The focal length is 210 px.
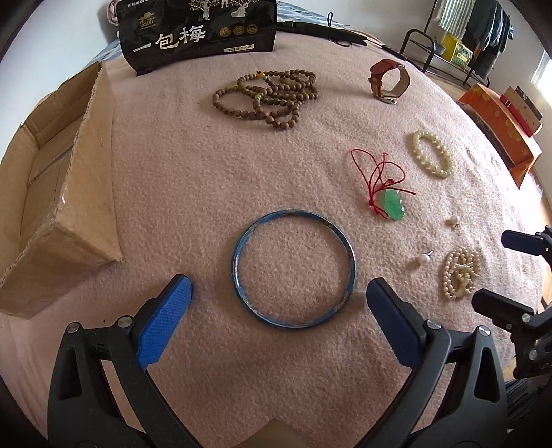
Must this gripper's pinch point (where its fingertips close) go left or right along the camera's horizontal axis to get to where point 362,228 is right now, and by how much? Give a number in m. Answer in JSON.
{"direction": "right", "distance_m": 0.055}

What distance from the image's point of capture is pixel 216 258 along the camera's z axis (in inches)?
4.54

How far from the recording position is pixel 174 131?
0.16 m

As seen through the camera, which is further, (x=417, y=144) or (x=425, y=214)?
(x=417, y=144)

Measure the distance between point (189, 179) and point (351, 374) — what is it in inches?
6.33

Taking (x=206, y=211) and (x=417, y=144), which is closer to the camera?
(x=206, y=211)

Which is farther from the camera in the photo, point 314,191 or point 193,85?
point 193,85

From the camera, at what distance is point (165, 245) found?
4.55 inches

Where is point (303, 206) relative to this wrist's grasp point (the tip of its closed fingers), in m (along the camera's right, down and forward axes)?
(0.017, -0.042, 0.003)

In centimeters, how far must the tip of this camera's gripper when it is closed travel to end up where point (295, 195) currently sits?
5.0

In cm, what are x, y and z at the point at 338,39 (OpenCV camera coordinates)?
(13.5, -39.2, 33.1)

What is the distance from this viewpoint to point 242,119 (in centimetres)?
16.7

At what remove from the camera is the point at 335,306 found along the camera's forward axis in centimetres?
10.8

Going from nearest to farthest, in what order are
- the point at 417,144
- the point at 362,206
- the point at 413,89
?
the point at 362,206 → the point at 417,144 → the point at 413,89

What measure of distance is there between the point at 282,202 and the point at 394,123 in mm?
164

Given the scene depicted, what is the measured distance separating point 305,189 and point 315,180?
0.01m

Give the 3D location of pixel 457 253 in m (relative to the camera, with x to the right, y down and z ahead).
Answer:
(0.147, 0.030, 0.125)

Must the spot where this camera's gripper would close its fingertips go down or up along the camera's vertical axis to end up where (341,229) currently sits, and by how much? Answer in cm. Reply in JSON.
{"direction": "up", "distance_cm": 2.7}

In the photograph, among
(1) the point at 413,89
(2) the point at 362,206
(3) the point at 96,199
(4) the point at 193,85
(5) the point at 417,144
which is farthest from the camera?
(1) the point at 413,89

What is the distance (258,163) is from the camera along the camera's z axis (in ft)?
0.48

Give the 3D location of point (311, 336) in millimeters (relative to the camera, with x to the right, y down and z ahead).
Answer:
(18, 64, 100)

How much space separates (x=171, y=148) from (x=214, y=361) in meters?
0.15

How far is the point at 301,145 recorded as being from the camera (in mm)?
158

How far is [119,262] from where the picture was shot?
0.11 m

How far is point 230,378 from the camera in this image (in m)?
0.09

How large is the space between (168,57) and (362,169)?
1.025 ft

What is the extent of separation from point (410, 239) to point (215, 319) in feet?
0.45
